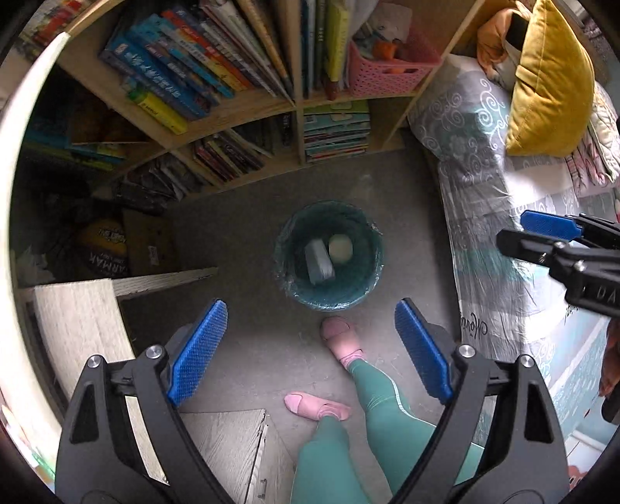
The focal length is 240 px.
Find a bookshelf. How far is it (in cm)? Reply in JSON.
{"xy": [240, 109], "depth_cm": 42.8}
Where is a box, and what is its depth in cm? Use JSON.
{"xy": [319, 261], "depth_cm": 69.1}
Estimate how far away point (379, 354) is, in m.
0.768
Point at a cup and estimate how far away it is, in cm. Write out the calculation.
Position in the image: (340, 248)
Endpoints: (340, 234), (340, 264)
Size in pixels = 264 − 234 = 30 px
Physical size ≈ 9.0 cm
Distance from the camera = focal length × physical size ÷ size in pixels = 240 × 9.0 ÷ 30 = 72.0 cm
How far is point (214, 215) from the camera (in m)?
0.788
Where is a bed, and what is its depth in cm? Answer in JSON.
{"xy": [504, 202], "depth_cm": 39.6}
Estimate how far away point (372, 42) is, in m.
0.360
